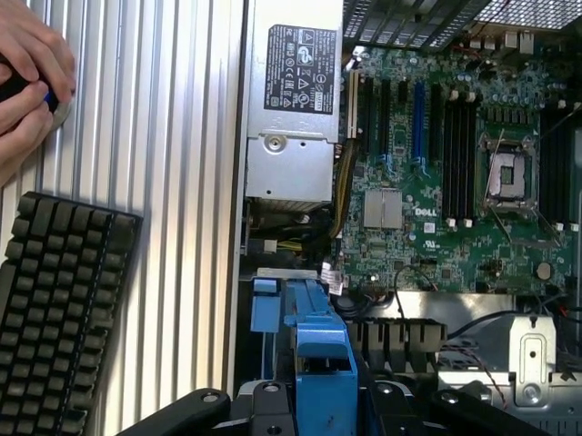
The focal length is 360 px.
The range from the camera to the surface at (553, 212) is 42 centimeters.
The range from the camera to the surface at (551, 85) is 43 centimeters.
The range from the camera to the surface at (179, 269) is 41 centimeters.
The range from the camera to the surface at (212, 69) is 42 centimeters.
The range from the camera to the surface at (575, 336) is 42 centimeters.
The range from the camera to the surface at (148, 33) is 42 centimeters.
